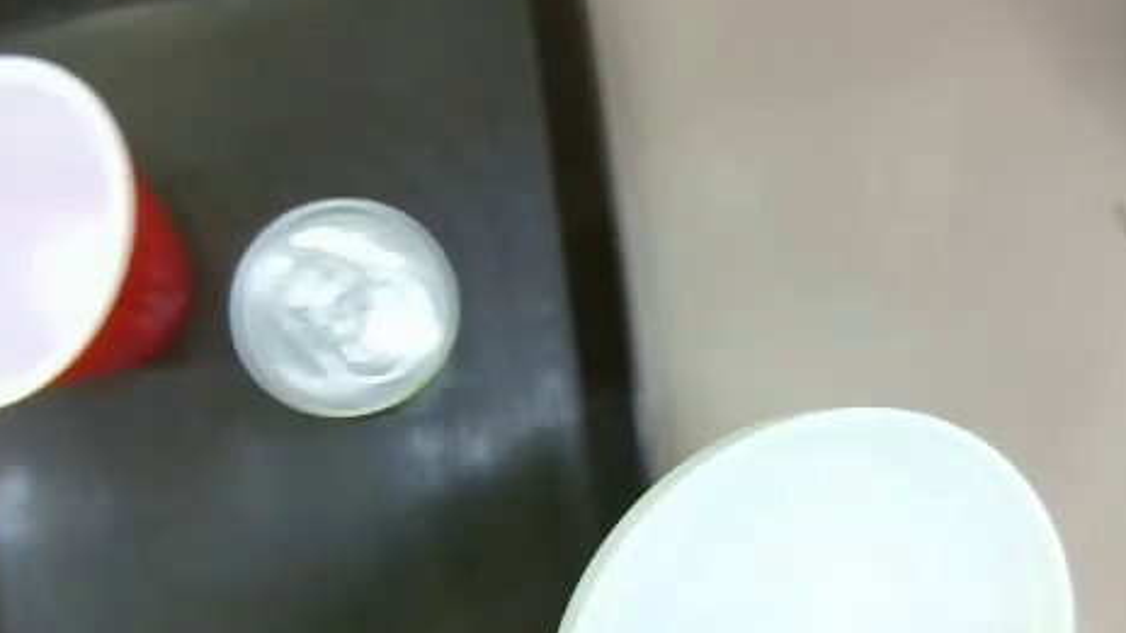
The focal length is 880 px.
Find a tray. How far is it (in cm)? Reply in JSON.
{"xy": [304, 609], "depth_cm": 31.6}
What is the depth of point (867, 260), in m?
0.36
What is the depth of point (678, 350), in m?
0.34
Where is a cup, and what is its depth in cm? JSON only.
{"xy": [1, 241], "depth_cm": 21.7}
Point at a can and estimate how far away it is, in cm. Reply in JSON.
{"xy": [345, 306], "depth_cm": 21.8}
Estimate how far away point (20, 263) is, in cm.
21.6
